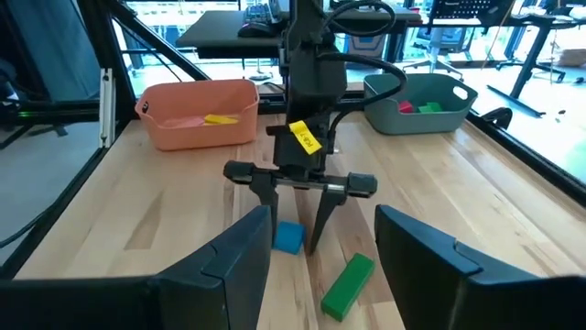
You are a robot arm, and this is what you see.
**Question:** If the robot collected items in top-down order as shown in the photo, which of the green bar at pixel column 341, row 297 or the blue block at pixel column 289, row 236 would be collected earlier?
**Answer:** the blue block

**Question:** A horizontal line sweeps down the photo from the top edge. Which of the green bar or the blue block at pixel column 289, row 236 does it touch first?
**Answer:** the blue block

